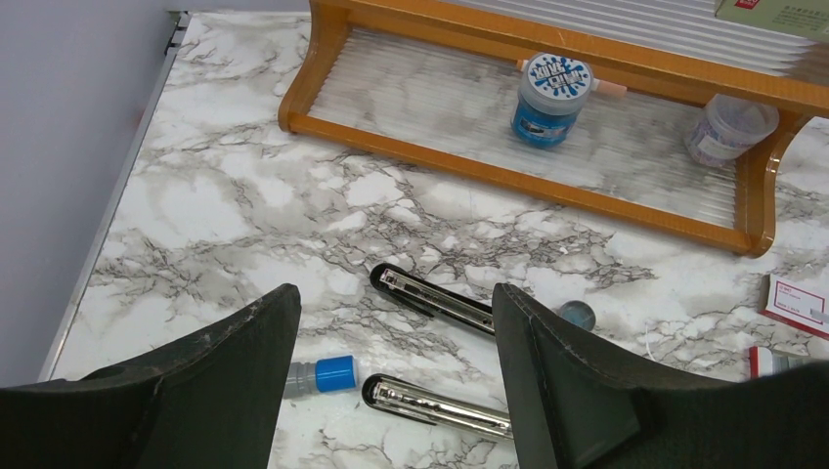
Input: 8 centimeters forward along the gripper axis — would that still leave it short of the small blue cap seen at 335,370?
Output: no
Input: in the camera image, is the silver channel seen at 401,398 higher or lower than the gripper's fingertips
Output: lower
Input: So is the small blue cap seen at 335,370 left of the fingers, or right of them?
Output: left
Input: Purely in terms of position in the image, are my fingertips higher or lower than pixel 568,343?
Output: higher
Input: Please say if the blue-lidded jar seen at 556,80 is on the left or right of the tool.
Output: right
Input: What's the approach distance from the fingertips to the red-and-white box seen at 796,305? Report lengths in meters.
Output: around 0.116 meters
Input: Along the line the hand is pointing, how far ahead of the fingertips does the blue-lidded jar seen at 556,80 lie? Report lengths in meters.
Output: around 0.286 meters
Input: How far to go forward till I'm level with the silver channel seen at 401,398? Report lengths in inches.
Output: around 1.5 inches
